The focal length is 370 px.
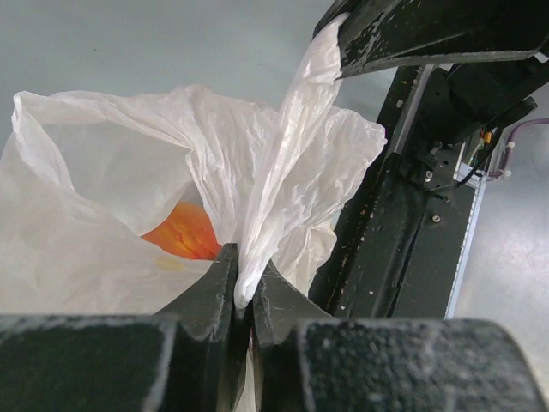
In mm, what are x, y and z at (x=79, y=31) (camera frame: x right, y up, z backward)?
(-248, 222, -449)

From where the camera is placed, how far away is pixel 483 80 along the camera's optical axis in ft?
1.317

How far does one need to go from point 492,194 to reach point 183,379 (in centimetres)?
55.1

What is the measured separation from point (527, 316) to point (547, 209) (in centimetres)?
15.4

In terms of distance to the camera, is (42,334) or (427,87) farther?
(427,87)

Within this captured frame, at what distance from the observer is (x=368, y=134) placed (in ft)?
0.567

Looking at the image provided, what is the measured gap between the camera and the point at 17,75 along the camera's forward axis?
0.410 m

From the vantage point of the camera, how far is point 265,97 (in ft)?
1.568

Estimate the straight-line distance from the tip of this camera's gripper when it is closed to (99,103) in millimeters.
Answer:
103

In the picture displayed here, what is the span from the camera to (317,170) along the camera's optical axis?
16.7 centimetres

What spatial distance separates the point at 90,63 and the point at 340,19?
1.410 ft

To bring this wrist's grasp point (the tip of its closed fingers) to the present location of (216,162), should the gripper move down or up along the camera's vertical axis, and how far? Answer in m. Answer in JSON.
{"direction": "up", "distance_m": 0.040}

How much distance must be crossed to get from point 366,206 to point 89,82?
1.212ft

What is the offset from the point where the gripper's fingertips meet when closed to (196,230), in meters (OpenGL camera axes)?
(-0.056, -0.002, -0.169)

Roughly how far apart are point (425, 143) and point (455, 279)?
0.173 meters

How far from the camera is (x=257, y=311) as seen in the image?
84 mm

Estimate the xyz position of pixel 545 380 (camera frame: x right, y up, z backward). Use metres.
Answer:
(0.299, -0.194, -0.428)

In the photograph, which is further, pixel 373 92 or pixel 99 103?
pixel 373 92

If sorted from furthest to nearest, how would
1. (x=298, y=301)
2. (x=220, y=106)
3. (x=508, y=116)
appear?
1. (x=508, y=116)
2. (x=220, y=106)
3. (x=298, y=301)

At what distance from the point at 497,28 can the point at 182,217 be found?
0.253 meters

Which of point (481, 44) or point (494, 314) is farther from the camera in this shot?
point (494, 314)

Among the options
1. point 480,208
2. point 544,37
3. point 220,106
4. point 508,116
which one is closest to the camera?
point 544,37

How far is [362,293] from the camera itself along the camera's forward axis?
1.359ft

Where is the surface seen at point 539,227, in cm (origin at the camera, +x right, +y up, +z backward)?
(34.2, -2.8, -50.0)

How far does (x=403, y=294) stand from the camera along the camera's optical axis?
422mm

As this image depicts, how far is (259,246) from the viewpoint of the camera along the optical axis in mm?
120

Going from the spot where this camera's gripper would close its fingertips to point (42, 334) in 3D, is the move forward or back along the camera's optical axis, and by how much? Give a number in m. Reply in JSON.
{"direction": "back", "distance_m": 0.117}
